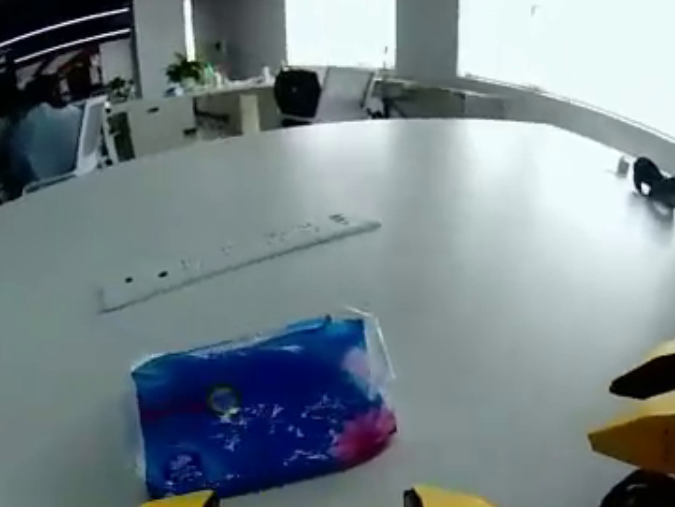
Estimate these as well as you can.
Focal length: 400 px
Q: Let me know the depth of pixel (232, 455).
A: 16.8 cm
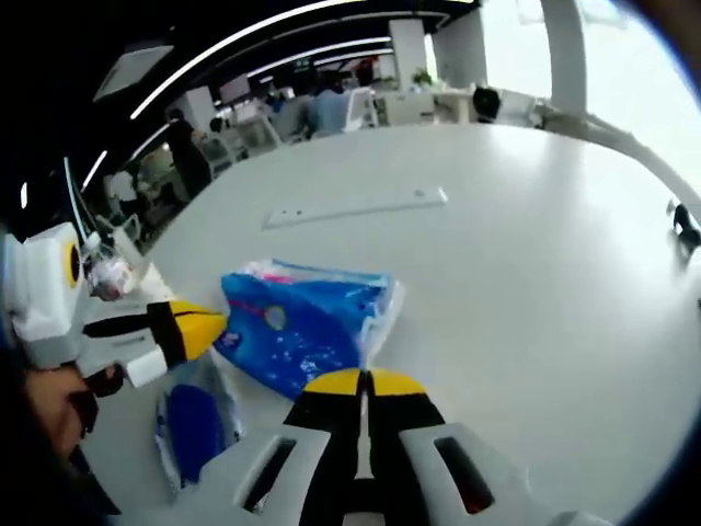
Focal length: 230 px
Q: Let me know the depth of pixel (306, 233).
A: 32.7 cm
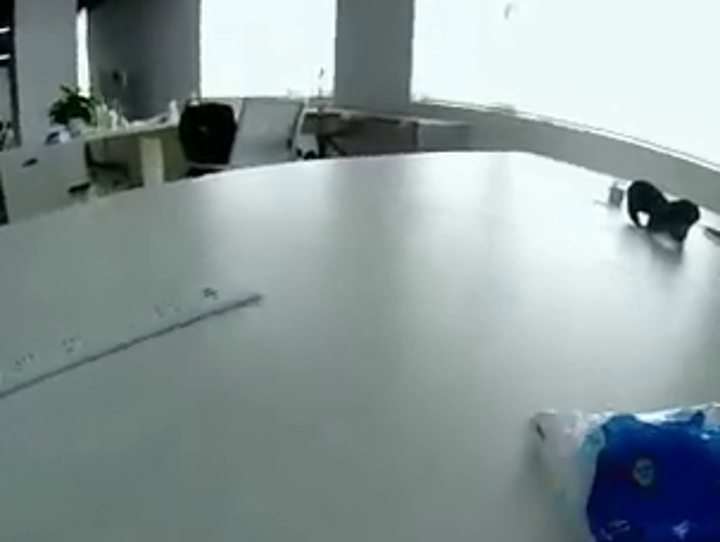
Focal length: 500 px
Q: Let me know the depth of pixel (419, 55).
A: 270.8 cm
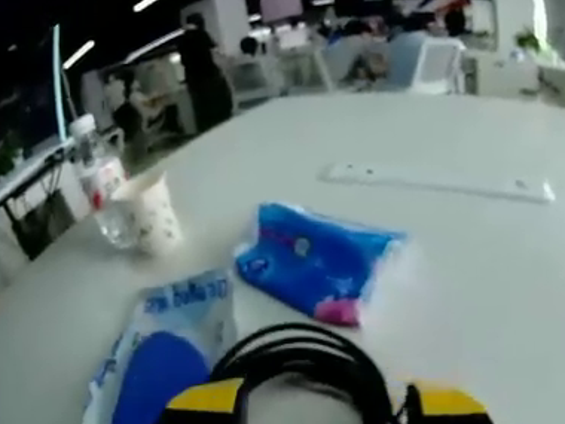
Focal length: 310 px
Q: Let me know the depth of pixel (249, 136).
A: 68.9 cm
